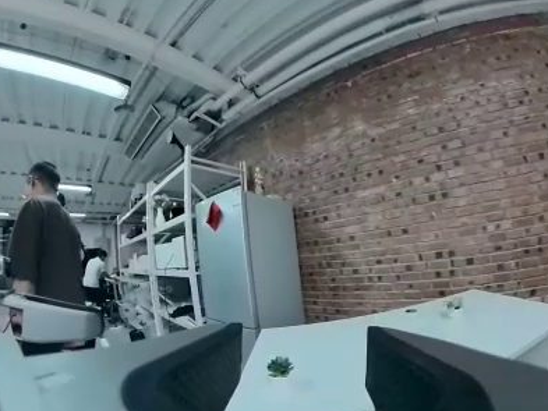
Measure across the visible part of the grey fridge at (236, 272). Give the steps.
Actual size ≈ 68.2 cm
Edges: (199, 277), (297, 265)
Size in pixels = √((297 - 199)² + (277 - 265)²) = 99 px
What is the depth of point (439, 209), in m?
1.067
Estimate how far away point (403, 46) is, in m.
1.154
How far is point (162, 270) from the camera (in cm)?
166.2
